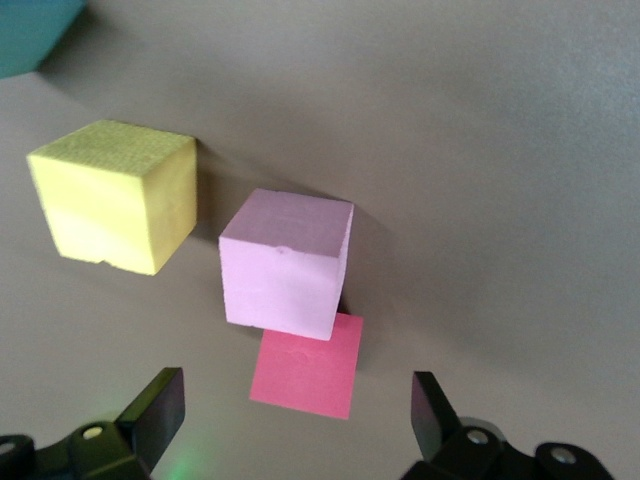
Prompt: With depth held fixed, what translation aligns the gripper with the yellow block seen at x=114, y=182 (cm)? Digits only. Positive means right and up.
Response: -9.1, 9.0

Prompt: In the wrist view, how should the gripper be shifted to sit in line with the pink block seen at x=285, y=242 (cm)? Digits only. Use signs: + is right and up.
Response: -0.9, 6.0

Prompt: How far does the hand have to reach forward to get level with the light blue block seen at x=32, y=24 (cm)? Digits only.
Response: 3.3

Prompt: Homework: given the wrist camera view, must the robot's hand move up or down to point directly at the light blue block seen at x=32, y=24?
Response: up

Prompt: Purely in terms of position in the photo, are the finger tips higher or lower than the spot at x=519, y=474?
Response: higher

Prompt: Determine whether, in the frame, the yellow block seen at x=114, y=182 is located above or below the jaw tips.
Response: above

